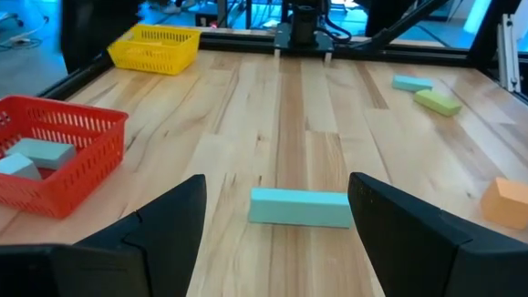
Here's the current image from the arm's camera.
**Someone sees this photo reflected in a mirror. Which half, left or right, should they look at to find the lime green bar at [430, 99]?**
left

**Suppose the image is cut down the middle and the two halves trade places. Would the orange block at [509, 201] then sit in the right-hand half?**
no

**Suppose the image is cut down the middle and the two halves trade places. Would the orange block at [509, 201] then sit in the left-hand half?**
yes

